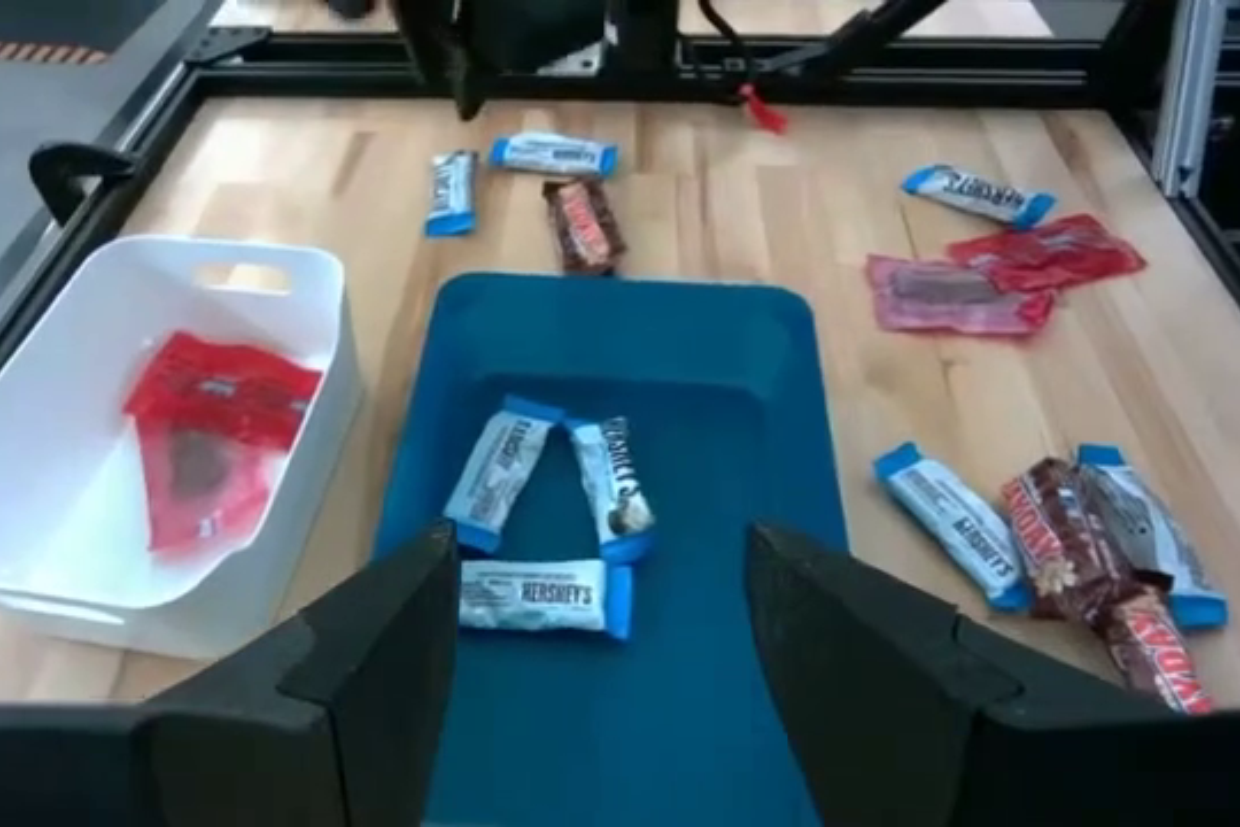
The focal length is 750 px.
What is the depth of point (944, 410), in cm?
40.2
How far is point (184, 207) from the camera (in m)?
0.53
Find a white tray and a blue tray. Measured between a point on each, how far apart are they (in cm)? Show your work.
White tray: pixel (115, 299), depth ≈ 38.9 cm
Blue tray: pixel (715, 371), depth ≈ 41.0 cm
Offset in the image plane ≈ 32.1 cm
Depth offset = 41.0 − 38.9 = 2.1 cm
Straight-line distance = √(offset in the image plane² + depth offset²) = √(32.1² + 2.1²) = 32.2 cm
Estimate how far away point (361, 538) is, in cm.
36.8
